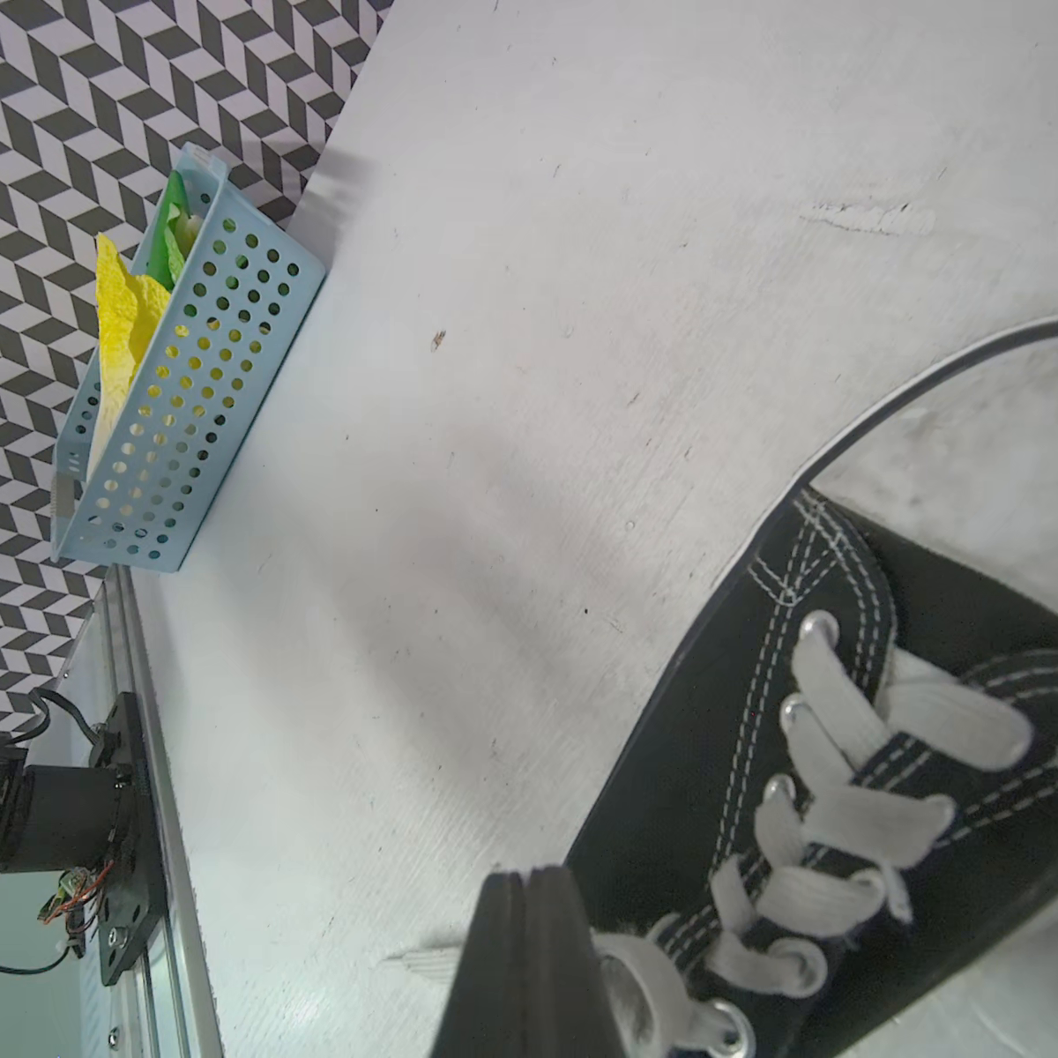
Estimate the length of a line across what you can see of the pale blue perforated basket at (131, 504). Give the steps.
Actual size ≈ 26.0 cm
Edges: (98, 563), (255, 208)
Size in pixels = √((255 − 98)² + (563 − 208)²) = 388 px
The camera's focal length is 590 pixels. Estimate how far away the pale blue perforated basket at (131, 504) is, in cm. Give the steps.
Depth = focal length × actual size ÷ size in pixels = 590 × 26.0 ÷ 388 = 39.5 cm
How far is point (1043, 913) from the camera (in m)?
0.108
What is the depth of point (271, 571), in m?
0.357
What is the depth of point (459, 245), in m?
0.313
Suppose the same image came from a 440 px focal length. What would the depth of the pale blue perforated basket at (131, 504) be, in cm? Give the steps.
Depth = focal length × actual size ÷ size in pixels = 440 × 26.0 ÷ 388 = 29.5 cm
